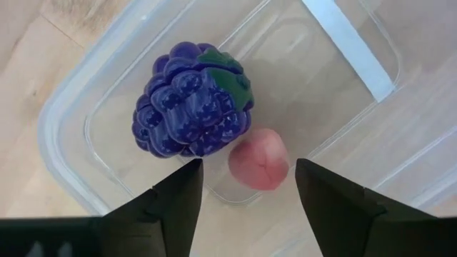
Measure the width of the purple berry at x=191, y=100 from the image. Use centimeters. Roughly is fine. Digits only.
5

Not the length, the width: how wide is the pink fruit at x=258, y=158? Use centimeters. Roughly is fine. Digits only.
3

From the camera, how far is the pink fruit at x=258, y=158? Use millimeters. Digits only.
112

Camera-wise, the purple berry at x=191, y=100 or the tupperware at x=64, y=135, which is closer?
purple berry

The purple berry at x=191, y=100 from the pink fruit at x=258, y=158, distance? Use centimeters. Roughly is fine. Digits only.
4

